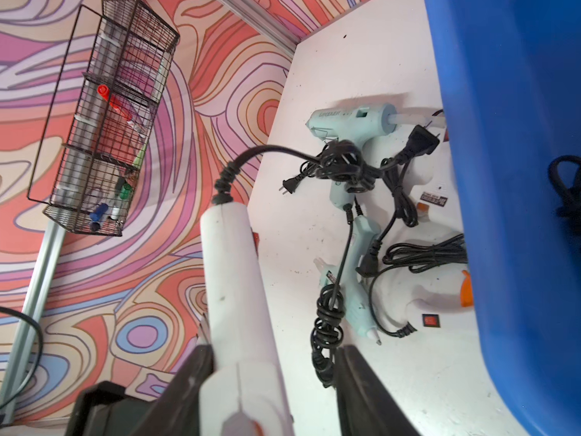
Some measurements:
> What's the depth of the surface at 566,375 in this frame in millimeters?
about 133mm
> What's the depth of the surface at 121,15 in this frame in millimeters?
about 485mm
> What's the depth of the surface at 507,381 in this frame in millimeters?
about 125mm
> What's the depth of the surface at 277,254 in this frame in millimeters?
about 514mm
> What's the depth of the surface at 199,155 in this frame in millimeters?
about 637mm
